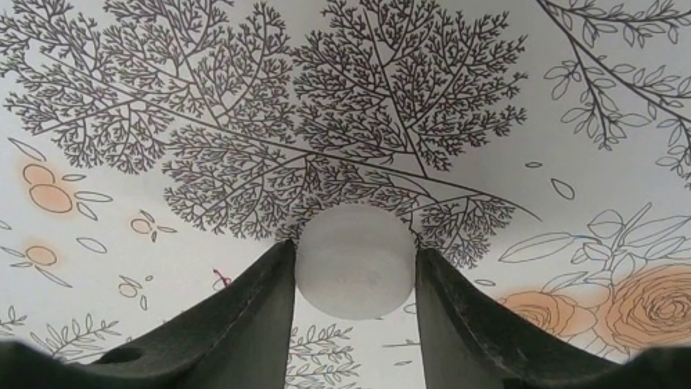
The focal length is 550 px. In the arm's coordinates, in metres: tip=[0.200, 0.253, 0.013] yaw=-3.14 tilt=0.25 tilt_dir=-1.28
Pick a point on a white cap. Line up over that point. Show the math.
White cap: at (356, 259)
Going straight down, the gripper lands at: (353, 256)
Offset right in the picture ≈ 0.002 m
Offset up in the picture ≈ 0.007 m
Picture right, in the arm's axes = (cos(yaw), sin(yaw)) = (cos(-3.14), sin(-3.14)) = (-1.000, -0.002)
Picture up, in the arm's axes = (-sin(yaw), cos(yaw)) = (0.002, -1.000)
Move = offset right × picture right + offset up × picture up = 0.002 × (-1.000, -0.002) + 0.007 × (0.002, -1.000) = (-0.002, -0.007) m
Target = tip + move = (0.200, 0.253) + (-0.002, -0.007) = (0.198, 0.246) m
Distance to move = √((-0.002)² + (-0.007)²) = 0.007 m
Lined up before the move (within 0.02 m)? 0.007 < 0.02, so yes
